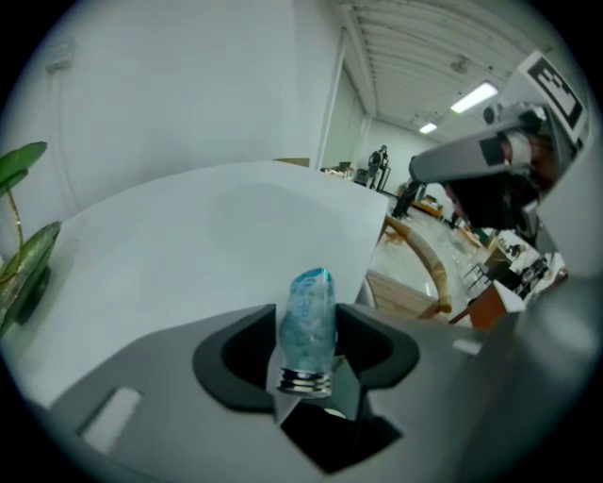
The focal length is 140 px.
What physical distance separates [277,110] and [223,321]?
1.115 m

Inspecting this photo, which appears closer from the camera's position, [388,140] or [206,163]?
[206,163]

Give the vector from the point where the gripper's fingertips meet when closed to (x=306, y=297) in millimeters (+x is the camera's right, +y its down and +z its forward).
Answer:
(-5, -13, -22)

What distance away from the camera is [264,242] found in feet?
0.559

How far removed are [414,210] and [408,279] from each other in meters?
3.674

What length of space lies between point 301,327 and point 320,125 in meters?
1.805

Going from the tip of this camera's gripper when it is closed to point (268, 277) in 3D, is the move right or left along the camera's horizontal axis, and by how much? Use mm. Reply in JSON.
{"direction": "left", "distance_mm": 40}

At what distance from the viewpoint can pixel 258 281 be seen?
12.6cm

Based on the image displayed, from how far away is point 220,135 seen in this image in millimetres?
536

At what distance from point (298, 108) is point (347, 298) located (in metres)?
1.318

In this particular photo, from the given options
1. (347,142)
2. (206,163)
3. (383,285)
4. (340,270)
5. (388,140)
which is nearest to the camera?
(340,270)

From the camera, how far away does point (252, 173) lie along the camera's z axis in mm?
426

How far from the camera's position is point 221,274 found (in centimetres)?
12.5

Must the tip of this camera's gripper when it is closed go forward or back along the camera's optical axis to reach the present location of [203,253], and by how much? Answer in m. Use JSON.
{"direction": "forward", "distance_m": 0.030}

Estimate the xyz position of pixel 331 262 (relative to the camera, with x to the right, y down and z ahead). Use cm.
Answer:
(3.4, 3.1, 16.1)

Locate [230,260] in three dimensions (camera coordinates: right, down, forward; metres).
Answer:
(-0.075, 0.026, 0.139)

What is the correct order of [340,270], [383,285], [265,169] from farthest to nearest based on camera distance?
[383,285]
[265,169]
[340,270]

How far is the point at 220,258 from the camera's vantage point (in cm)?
13.9

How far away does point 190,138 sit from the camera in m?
0.429

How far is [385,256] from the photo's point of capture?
1747 millimetres

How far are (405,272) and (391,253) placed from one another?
1.137ft

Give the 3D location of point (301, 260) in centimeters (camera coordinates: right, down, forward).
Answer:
(0.0, 2.8, 15.7)

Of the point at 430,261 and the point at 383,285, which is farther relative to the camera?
the point at 383,285

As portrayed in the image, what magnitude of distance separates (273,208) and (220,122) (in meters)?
0.633

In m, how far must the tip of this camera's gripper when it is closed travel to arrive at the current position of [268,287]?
0.041

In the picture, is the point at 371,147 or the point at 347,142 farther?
the point at 371,147

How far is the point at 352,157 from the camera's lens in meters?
4.235
